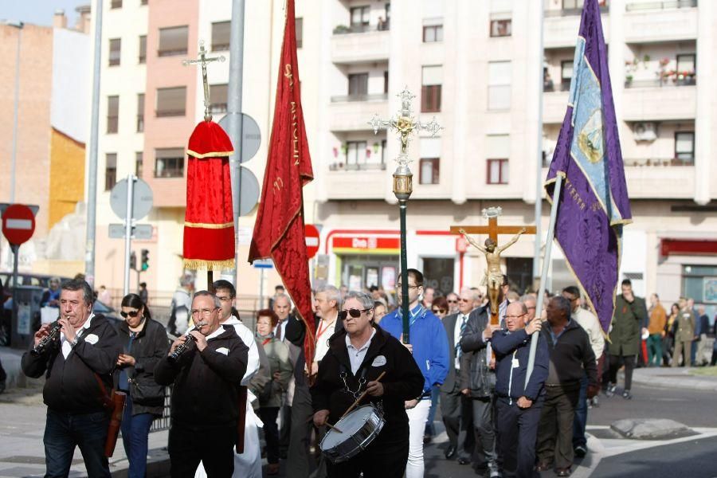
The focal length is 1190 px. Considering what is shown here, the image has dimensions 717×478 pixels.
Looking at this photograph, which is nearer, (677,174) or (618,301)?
(618,301)

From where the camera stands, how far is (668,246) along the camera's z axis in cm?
4044

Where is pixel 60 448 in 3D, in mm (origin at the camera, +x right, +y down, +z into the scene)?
(-2047, 1440, 8164)

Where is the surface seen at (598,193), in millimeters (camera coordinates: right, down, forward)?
(2432, -456, 12047)

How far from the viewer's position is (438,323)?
34.6 ft

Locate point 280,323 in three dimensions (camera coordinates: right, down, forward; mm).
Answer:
(-836, 904, 12672)

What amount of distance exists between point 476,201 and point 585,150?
3238 cm

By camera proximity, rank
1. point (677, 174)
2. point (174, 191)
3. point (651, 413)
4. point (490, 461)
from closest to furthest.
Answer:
point (490, 461) < point (651, 413) < point (677, 174) < point (174, 191)

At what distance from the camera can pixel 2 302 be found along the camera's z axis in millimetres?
24328

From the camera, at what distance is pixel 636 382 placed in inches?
981

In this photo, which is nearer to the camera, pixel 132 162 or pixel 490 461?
pixel 490 461

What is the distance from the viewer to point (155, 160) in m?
52.0

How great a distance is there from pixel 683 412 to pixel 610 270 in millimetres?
7159

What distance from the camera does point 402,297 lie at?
9.66 metres

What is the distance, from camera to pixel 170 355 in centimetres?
754

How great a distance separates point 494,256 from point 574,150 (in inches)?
53.2

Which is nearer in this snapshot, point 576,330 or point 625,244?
point 576,330

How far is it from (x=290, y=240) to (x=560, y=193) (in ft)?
9.00

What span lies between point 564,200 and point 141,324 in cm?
451

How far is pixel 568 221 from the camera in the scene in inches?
468

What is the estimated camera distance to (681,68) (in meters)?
41.1

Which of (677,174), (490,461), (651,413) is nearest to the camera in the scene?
(490,461)

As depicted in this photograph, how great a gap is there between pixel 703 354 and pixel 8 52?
148 feet
